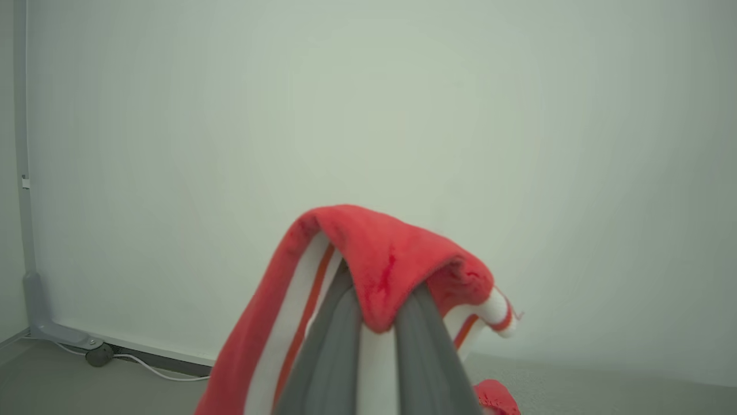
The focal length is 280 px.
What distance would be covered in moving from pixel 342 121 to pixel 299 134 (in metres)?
0.094

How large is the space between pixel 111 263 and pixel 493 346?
0.919m

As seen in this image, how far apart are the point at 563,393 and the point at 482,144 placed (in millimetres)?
607

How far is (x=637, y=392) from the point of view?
0.634 metres

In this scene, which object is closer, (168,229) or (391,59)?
(391,59)

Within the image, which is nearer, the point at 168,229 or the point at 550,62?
the point at 550,62

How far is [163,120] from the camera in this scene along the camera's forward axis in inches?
23.13

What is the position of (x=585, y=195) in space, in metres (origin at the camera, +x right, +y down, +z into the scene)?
(0.433, -0.022, 0.559)

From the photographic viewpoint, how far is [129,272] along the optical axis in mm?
668

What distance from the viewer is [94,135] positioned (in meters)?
0.601

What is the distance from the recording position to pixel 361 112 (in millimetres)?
566

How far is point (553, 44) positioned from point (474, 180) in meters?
0.280

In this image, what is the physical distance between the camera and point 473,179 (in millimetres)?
574

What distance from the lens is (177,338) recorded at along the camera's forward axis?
0.700 m

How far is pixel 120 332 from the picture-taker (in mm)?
701

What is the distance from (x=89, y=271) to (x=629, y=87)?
1.232m

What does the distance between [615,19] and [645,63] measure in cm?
9.6

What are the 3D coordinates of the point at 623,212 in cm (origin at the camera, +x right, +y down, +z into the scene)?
(51.5, 1.3, 55.9)

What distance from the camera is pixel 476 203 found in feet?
1.920

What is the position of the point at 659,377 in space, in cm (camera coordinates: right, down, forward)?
(69.6, 41.0, 63.8)
